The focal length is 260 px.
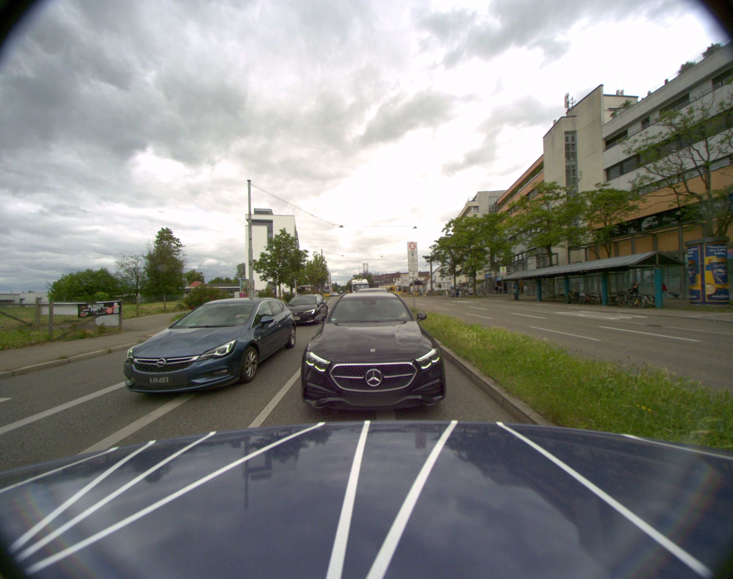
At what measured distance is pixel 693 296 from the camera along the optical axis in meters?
15.3

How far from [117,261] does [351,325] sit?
56998mm

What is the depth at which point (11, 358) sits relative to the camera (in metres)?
6.79

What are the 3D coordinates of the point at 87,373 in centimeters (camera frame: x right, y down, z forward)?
(-628, 182, 577)

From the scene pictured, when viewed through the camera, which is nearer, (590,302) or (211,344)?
(211,344)

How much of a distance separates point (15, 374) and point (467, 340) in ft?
32.5

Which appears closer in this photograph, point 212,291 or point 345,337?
point 345,337

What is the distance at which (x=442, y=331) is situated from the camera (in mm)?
7932

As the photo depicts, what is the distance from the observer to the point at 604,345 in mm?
7677

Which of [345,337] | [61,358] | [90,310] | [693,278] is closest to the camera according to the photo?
[345,337]

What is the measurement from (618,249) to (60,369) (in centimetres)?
4080

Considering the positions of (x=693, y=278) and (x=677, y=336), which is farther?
(x=693, y=278)

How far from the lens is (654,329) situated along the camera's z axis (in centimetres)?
1099

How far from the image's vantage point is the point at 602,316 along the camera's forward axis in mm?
15564

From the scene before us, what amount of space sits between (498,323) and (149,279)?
56417 millimetres

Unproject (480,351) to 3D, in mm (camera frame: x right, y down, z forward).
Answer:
(2244, 1174, 5146)

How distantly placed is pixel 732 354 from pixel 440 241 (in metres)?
39.0

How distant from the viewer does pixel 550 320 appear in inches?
544

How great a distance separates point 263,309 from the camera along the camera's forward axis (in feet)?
19.0

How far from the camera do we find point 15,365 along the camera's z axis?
622 centimetres

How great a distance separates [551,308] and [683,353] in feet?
51.3

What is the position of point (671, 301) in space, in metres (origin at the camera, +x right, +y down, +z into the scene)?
(24.86, 0.72, 21.06)

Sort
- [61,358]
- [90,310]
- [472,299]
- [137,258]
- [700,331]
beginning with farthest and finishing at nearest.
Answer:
[137,258], [472,299], [700,331], [90,310], [61,358]
